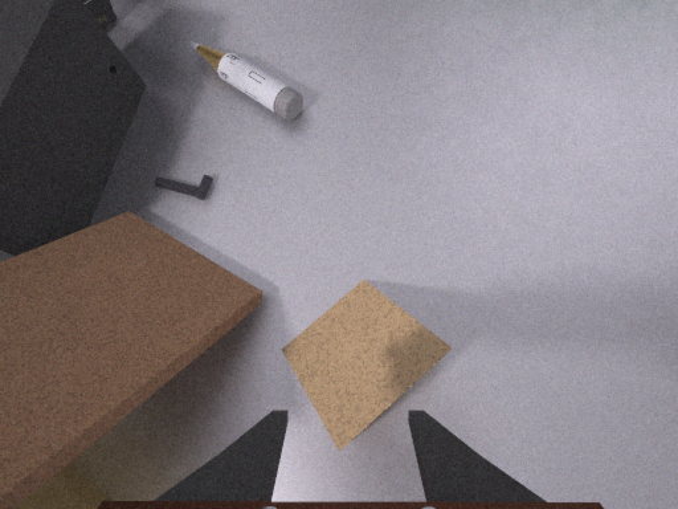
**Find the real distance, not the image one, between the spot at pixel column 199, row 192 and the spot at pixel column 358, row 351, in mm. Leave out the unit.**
146

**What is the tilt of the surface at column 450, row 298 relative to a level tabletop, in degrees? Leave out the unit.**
0

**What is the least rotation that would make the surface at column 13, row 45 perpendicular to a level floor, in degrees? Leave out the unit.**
90

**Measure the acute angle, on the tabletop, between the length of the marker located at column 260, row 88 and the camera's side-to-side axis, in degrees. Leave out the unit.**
39

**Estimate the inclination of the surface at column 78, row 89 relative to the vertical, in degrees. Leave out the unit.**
0

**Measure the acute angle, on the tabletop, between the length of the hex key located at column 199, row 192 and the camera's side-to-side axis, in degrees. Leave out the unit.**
18

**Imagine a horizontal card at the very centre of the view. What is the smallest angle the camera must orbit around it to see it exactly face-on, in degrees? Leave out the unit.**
20

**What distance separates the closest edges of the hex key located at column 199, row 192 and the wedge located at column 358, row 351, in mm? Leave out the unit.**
107

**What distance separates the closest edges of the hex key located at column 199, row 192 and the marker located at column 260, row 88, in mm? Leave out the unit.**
59

